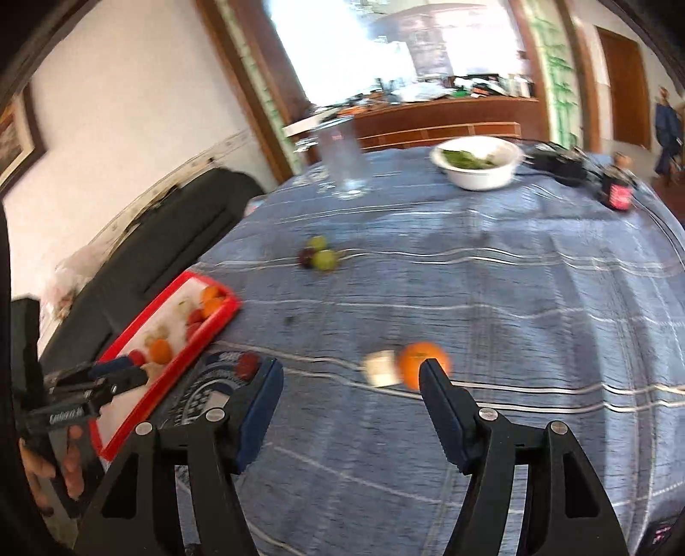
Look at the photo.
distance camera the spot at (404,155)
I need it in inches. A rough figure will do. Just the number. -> 22
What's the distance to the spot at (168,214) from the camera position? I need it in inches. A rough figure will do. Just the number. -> 39
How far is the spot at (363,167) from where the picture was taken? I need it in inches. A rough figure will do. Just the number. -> 18
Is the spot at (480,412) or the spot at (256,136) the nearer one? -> spot at (480,412)
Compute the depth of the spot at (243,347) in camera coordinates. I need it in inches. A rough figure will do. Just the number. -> 11
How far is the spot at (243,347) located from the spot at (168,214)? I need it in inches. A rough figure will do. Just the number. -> 43
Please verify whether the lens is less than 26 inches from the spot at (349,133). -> Yep
